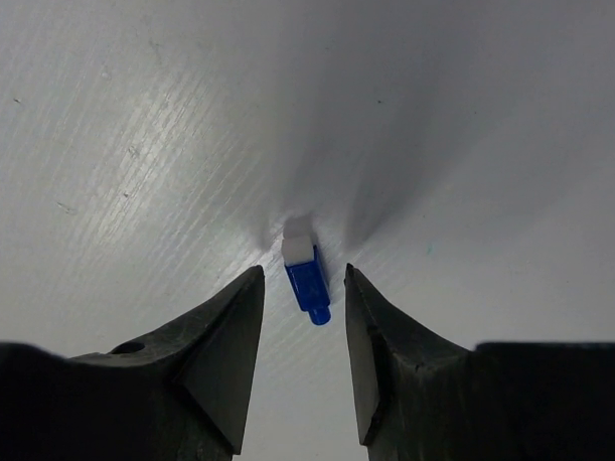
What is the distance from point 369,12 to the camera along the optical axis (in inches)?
4.58

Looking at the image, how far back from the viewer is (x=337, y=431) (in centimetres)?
22.6

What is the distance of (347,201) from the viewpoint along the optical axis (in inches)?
5.86

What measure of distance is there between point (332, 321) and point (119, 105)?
0.398 ft

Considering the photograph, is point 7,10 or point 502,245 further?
point 502,245

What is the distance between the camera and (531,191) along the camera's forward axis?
148 mm

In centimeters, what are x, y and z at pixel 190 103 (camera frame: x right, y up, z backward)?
(-3.8, 4.2, -13.0)

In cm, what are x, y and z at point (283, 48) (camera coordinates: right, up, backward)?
(-0.7, 5.6, -12.1)

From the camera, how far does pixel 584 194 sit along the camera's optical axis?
0.488 ft

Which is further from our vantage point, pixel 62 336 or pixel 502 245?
pixel 62 336

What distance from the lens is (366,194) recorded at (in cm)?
14.7

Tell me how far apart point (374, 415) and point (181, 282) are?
0.114 m

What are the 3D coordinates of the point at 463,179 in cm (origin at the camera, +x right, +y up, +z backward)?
(5.8, 1.9, -14.5)

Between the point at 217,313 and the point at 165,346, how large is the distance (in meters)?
0.022

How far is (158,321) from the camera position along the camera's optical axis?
0.587 ft

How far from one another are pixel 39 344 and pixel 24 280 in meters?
0.038

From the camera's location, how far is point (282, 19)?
0.117 m

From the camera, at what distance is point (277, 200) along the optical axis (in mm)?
148

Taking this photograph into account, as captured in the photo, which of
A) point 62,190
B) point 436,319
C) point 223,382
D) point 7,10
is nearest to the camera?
point 223,382

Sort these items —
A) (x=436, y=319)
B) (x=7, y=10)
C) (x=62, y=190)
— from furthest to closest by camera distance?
(x=436, y=319) → (x=62, y=190) → (x=7, y=10)

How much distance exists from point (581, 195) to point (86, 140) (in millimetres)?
183

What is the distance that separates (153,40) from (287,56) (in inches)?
1.60
